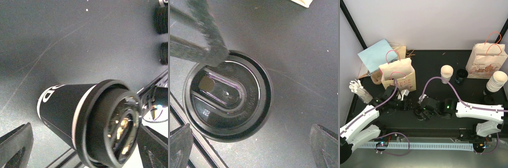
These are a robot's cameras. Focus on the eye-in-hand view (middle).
Is the black sip lid at pixel (227, 101) less than 2 cm from the gripper's fingertips? (yes/no) no
